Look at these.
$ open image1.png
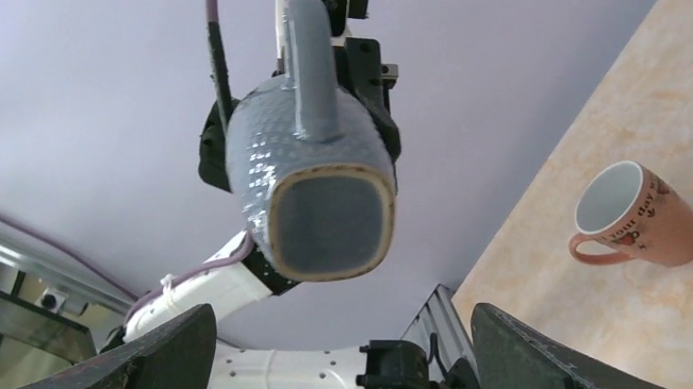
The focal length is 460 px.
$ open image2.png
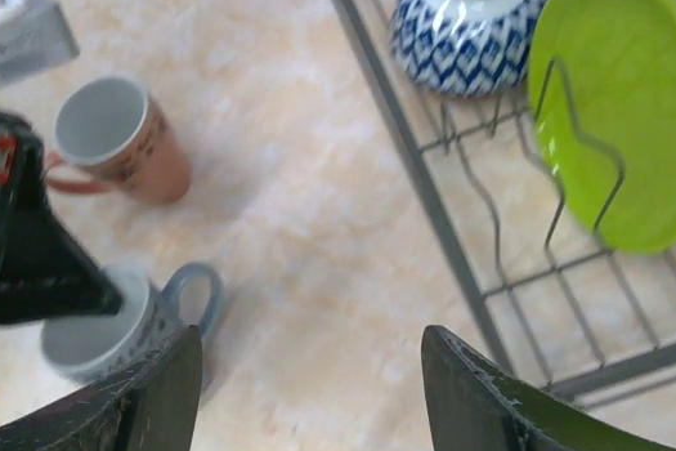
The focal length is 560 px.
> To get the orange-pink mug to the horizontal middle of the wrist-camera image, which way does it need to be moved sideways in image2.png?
right
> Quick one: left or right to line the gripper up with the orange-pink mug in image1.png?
right
